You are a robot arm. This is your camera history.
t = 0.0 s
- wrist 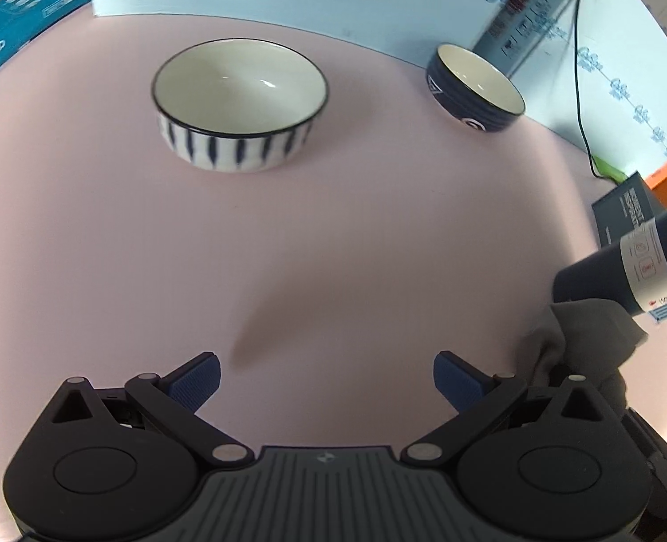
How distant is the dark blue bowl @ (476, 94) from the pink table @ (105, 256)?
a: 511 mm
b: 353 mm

b

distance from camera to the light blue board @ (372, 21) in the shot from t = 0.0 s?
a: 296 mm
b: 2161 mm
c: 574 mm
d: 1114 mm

a

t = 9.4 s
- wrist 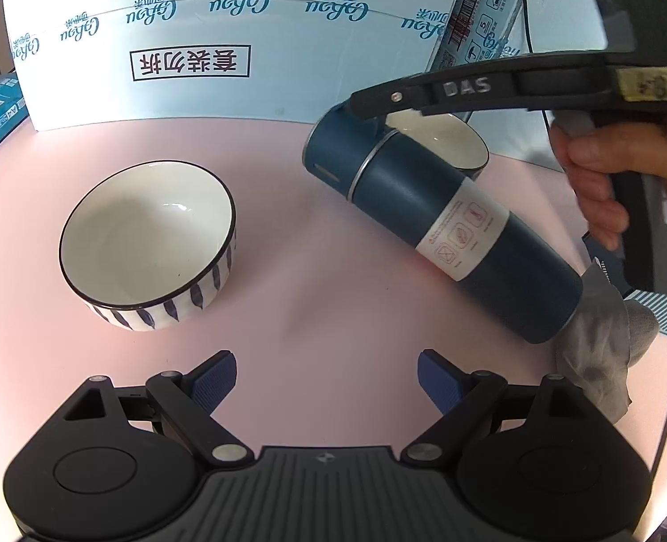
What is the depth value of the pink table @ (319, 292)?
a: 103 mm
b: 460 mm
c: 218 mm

c

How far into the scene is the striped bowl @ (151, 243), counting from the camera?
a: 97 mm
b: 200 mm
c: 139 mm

b

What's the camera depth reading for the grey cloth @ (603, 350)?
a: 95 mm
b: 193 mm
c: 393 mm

b

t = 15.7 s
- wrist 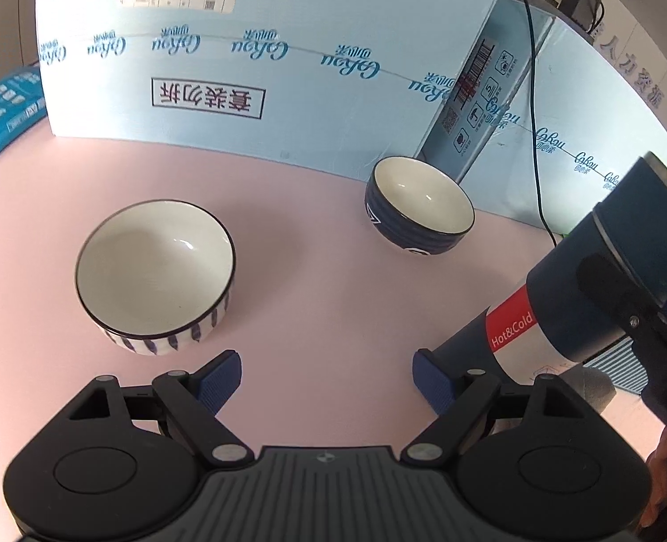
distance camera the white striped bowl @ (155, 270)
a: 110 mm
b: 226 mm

b

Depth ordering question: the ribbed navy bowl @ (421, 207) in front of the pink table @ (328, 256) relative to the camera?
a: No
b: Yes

a

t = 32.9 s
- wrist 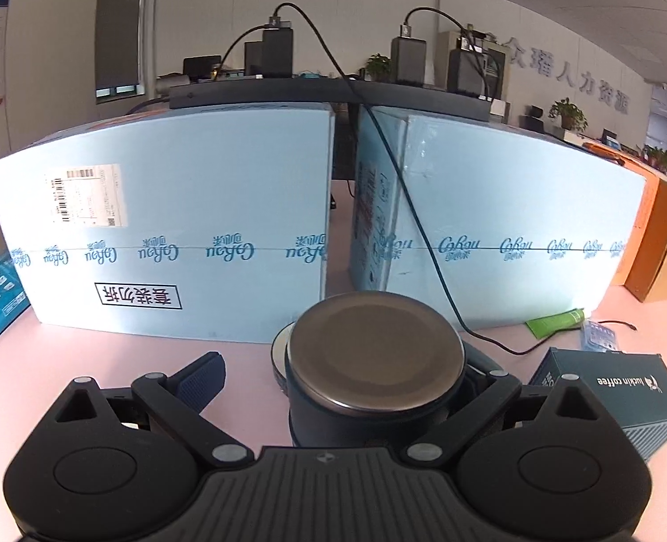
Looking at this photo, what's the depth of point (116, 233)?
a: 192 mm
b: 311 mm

b

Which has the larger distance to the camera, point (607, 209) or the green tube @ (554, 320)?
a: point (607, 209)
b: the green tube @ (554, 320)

b

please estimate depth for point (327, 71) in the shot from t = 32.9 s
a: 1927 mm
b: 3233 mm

b

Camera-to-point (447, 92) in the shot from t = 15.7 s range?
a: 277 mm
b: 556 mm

a

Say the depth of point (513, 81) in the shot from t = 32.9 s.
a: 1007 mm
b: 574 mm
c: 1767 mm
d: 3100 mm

d

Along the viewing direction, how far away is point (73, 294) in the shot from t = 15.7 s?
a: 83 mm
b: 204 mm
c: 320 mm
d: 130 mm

b

